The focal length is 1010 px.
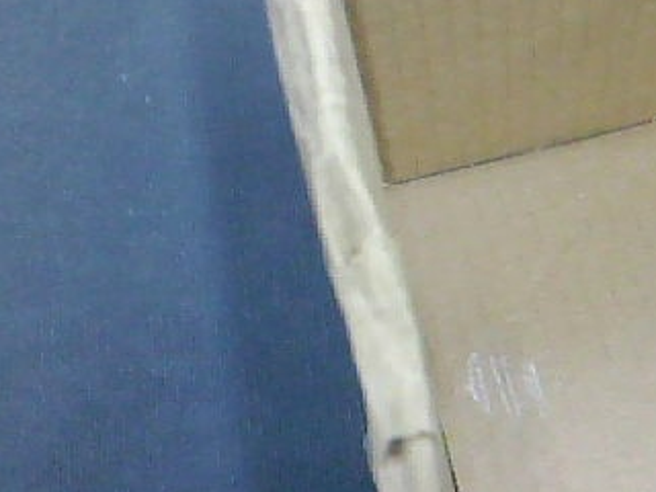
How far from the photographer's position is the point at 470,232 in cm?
32.4

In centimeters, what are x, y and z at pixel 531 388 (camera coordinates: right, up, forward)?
(6.0, -4.2, 29.2)

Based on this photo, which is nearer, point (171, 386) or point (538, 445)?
point (538, 445)

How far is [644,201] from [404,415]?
23.7cm

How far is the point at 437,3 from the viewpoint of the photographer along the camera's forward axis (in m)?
0.266

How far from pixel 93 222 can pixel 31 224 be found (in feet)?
0.096

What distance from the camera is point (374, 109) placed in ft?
0.994

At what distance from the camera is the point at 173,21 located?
1.807ft

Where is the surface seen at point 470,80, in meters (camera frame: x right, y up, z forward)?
(0.041, 0.048, 0.293)

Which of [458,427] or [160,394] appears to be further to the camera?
[160,394]

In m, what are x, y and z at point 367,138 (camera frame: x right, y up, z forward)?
(0.005, 0.012, 0.117)

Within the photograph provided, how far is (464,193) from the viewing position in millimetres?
332

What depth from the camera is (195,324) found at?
0.441 m

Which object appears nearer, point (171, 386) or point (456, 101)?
point (456, 101)

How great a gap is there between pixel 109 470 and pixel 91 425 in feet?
0.075

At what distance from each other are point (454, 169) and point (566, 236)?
4.7cm

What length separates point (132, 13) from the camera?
0.561m

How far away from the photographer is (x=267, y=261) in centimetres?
42.4

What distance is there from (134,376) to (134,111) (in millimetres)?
149

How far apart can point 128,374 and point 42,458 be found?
0.155 feet

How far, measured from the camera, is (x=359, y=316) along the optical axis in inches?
4.11
